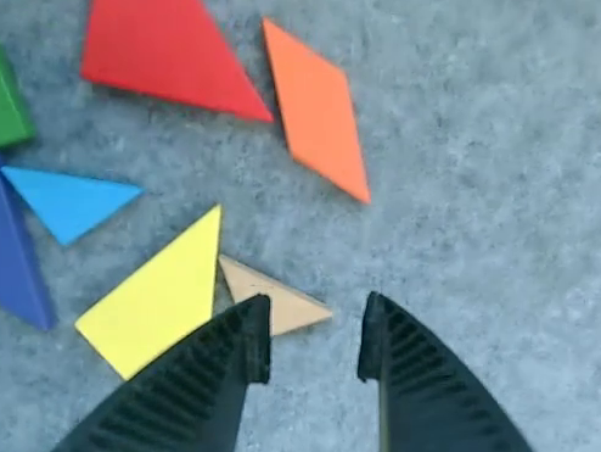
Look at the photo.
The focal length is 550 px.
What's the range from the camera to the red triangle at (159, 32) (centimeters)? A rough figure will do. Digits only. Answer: 19
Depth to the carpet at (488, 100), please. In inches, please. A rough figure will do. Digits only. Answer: 8
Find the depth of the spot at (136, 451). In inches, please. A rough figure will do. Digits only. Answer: 3
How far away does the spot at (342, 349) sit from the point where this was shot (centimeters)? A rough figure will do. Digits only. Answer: 22
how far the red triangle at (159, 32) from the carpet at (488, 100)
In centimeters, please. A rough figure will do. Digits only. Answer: 12
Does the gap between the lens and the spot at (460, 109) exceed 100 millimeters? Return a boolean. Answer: True
